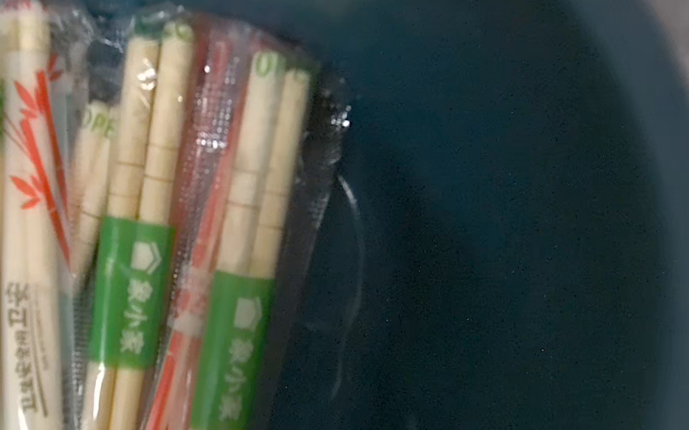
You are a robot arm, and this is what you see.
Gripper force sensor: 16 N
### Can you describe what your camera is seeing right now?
Several pale sticks that look like disposable chopsticks, in clear wrappers with green and red printing, lie at the left against a dark blue-teal surface.

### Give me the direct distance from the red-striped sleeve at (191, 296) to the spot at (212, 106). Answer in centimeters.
3

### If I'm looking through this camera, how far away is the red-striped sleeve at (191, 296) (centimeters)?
9

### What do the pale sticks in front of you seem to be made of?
They seem to be made of bamboo or wood.

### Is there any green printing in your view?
Yes, there are green printed bands on the left side.

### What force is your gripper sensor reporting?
16 N

